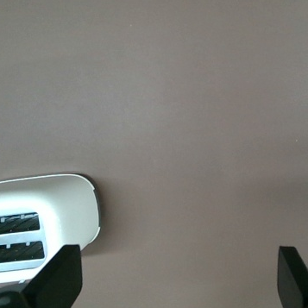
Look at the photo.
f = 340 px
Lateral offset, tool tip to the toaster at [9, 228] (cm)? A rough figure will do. It's 28 cm left.
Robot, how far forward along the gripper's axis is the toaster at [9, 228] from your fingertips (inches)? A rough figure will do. 13 in from the fingertips.
